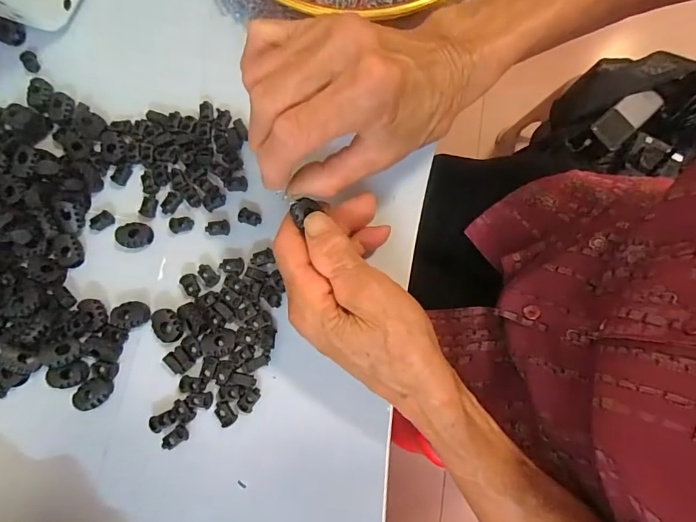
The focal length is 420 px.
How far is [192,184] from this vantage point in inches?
11.20

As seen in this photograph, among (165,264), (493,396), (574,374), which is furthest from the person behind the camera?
(493,396)

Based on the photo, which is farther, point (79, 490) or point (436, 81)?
point (79, 490)

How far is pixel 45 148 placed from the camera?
289 millimetres

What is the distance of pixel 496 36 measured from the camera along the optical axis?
22.3 centimetres

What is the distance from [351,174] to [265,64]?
6.8cm

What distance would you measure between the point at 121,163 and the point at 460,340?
0.30 metres

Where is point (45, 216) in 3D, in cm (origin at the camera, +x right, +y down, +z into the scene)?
(-19.6, -2.9, 27.2)

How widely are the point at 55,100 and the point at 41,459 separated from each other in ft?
0.77

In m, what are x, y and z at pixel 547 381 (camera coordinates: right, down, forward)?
(0.148, 0.089, 0.311)

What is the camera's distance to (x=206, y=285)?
10.73 inches

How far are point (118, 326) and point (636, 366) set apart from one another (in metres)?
0.30

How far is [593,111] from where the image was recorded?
69.6 centimetres

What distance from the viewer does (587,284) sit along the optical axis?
0.32m

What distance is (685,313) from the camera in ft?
0.69

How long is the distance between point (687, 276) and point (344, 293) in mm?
178

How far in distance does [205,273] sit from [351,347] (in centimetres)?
12.1

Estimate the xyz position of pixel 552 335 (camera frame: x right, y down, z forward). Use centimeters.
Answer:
(15.7, 5.7, 32.2)

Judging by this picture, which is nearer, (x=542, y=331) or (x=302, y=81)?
(x=302, y=81)

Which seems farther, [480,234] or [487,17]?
[480,234]

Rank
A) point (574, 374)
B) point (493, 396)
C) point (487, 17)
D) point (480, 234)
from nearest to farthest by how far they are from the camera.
point (487, 17)
point (574, 374)
point (493, 396)
point (480, 234)

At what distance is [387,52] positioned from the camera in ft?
0.61

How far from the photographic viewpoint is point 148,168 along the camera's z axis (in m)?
0.28
